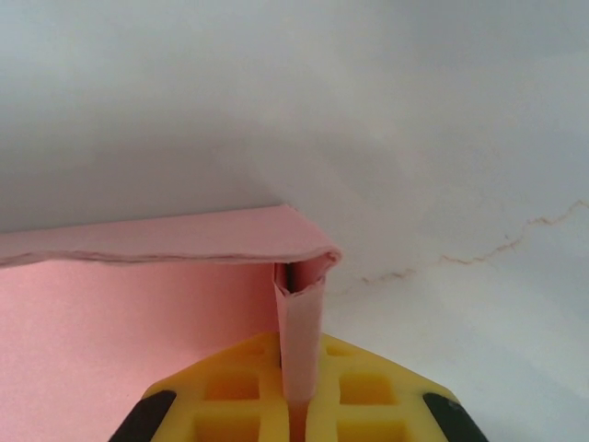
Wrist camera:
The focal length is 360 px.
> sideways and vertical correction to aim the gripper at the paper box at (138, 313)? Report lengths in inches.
1.5 inches to the left, 0.5 inches up
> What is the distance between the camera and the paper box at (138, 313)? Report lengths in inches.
3.5 inches
